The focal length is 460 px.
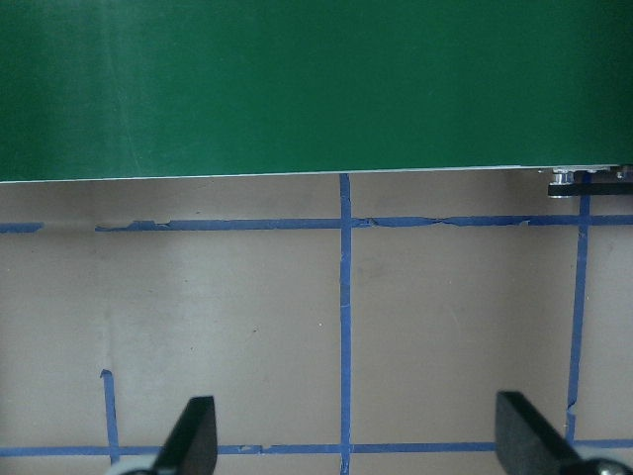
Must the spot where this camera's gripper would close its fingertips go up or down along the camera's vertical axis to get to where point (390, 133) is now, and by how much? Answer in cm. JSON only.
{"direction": "up", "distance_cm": 14.3}

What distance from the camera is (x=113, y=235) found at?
456 mm

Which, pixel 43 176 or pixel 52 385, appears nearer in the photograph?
pixel 43 176

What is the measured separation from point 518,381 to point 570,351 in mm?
61

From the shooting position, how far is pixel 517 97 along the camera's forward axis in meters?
0.37

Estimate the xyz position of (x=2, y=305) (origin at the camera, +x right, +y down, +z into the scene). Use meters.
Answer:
(-0.327, 0.072, 0.464)

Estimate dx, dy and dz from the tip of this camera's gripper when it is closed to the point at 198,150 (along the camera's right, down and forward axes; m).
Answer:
(-0.113, -0.129, 0.217)

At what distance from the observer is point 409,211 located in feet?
1.49

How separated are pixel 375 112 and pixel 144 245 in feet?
0.86

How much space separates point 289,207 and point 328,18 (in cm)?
17.5

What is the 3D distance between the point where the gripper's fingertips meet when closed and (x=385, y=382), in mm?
335

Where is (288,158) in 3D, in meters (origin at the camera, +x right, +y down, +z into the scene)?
(-0.028, -0.062, 0.377)

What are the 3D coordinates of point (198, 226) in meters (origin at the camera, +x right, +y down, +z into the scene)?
(-0.123, -0.008, 0.455)

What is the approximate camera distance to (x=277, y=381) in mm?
476

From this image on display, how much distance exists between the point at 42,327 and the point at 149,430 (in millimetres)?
155

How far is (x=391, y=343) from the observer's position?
1.545ft

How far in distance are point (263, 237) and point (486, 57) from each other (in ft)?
0.84

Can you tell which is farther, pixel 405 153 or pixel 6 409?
pixel 6 409

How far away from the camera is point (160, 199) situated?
45.1 centimetres

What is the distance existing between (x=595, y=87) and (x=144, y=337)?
0.47 metres

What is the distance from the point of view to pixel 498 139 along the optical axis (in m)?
0.38

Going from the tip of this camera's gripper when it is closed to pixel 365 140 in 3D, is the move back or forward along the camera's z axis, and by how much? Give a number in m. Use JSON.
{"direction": "forward", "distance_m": 0.216}

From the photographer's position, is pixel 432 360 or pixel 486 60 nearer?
pixel 486 60

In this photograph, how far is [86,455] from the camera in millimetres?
486

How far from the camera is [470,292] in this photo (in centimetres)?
46.4
